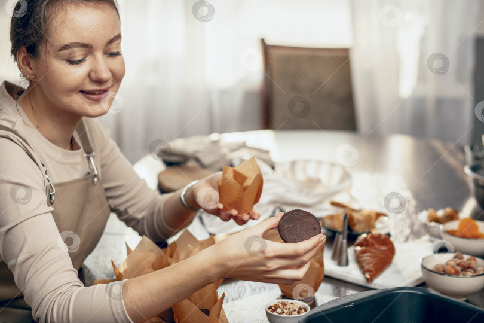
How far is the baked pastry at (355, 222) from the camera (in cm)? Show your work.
Edge pixels: (322, 219), (376, 222)
True size ≈ 14.3 cm
Apparent size = √((376 − 322)² + (222 − 219)²) = 54 px
Focal length ≈ 490 px
Distance from the camera = focal length × true size / apparent size = 490 × 14.3 / 54 = 129.8 cm
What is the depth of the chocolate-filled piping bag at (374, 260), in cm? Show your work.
Edge pixels: (362, 235), (383, 272)
True size ≈ 9.9 cm
Apparent size = √((383 − 362)² + (272 − 235)²) = 43 px
Distance from the camera = focal length × true size / apparent size = 490 × 9.9 / 43 = 112.8 cm
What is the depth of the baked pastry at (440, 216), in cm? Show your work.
Edge pixels: (426, 217), (458, 214)
True size ≈ 8.9 cm
Apparent size = √((458 − 426)² + (217 − 214)²) = 32 px
Distance from the camera = focal length × true size / apparent size = 490 × 8.9 / 32 = 136.3 cm
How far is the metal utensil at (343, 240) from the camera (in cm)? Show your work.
Edge pixels: (345, 214), (345, 267)
True size ≈ 12.5 cm
Apparent size = 267 − 214 = 53 px
Distance from the camera = focal length × true size / apparent size = 490 × 12.5 / 53 = 115.6 cm
